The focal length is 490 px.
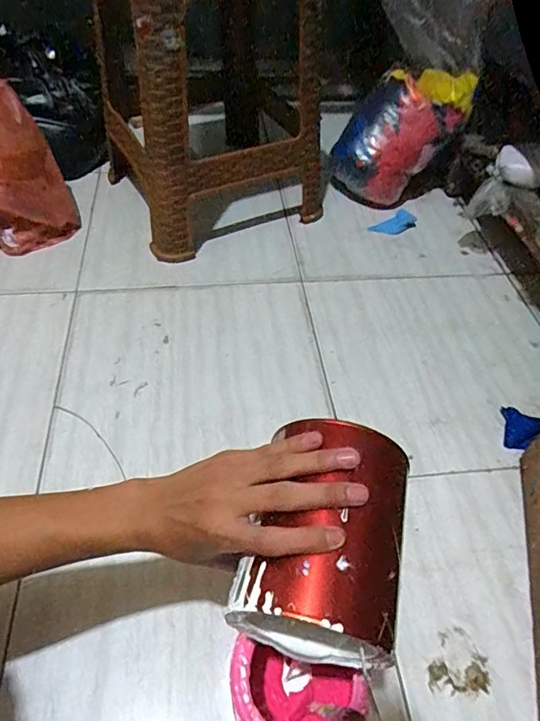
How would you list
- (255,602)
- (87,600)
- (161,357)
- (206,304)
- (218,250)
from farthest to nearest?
(218,250) > (206,304) > (161,357) > (87,600) > (255,602)

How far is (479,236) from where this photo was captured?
3.358 ft

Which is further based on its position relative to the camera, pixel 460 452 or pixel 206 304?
pixel 206 304

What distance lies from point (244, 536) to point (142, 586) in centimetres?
32.1

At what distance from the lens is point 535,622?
1.755 ft

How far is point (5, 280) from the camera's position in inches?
33.92

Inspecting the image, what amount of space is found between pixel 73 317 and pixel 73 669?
519 millimetres

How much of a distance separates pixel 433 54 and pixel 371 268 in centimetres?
44.6

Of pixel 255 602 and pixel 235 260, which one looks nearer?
pixel 255 602

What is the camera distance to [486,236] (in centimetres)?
102.6

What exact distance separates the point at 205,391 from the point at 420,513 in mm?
340

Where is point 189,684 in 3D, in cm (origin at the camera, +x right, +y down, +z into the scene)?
(-8.1, 32.7, 49.2)

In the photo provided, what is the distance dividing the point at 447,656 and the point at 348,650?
0.244 metres

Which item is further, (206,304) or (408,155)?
(408,155)

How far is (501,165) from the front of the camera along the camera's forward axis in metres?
0.877

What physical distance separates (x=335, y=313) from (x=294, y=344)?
10.6cm

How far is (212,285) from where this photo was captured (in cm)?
87.9

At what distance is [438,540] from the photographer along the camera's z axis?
59.5 centimetres

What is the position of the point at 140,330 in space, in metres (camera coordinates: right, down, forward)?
(-0.212, -0.049, 0.796)

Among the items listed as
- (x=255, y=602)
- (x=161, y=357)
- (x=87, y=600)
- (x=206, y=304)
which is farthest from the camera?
(x=206, y=304)

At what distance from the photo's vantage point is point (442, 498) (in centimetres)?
62.9

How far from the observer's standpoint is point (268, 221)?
101.8 cm

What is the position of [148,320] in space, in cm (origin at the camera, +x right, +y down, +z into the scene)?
(-20.3, -6.6, 81.3)
